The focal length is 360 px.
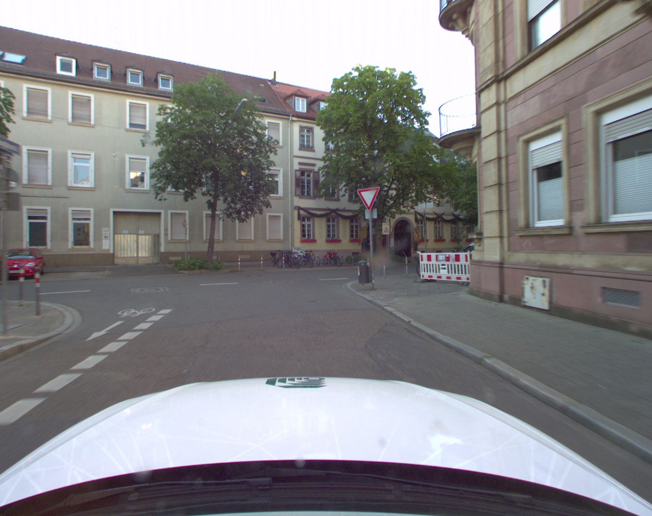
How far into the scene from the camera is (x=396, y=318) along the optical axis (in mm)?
8085

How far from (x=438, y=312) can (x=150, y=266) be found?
21.3 meters

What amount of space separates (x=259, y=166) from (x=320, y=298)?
42.9 ft

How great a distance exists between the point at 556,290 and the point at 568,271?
0.48 m

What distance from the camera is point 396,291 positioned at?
11356 mm

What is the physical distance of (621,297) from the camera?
6.10 m

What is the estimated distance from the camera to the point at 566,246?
714cm

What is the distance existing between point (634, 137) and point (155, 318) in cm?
969

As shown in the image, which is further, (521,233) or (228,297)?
(228,297)

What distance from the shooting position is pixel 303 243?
3033 centimetres

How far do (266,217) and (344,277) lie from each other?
1360 centimetres

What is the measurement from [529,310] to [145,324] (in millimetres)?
7645

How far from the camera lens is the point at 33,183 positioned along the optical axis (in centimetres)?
2062

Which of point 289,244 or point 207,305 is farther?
point 289,244

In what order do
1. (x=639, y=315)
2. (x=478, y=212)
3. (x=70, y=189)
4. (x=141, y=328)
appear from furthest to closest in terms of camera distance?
(x=70, y=189)
(x=478, y=212)
(x=141, y=328)
(x=639, y=315)

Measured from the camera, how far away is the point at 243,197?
22.5 meters

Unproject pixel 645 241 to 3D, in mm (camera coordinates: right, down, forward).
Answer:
(4575, -260, 5737)

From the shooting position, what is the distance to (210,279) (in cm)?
1547

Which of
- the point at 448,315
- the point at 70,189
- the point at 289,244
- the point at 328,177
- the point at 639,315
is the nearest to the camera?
the point at 639,315

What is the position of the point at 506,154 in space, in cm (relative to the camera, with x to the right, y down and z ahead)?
(407, -234, 863)

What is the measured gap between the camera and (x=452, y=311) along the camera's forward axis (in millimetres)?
8235

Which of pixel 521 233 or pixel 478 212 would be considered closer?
pixel 521 233

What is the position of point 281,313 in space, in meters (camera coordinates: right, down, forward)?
(-1.01, 1.20, 7.89)
